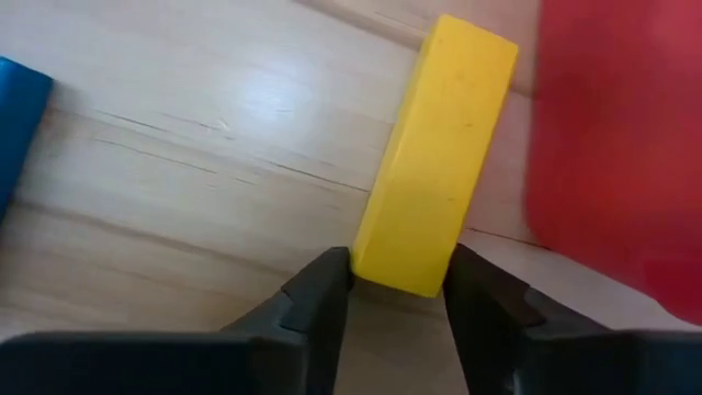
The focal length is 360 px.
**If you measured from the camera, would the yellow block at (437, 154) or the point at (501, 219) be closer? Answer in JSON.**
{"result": "yellow block at (437, 154)"}

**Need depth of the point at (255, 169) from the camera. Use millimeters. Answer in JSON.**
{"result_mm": 94}

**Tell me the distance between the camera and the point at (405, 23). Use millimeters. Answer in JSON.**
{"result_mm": 100}

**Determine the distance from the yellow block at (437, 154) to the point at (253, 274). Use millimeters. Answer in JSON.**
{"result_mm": 57}

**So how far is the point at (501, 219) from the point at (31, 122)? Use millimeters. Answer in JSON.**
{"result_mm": 126}

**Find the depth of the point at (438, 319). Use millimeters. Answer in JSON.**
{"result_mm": 105}

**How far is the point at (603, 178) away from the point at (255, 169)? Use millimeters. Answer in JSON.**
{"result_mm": 82}

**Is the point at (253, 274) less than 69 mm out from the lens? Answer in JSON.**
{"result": false}

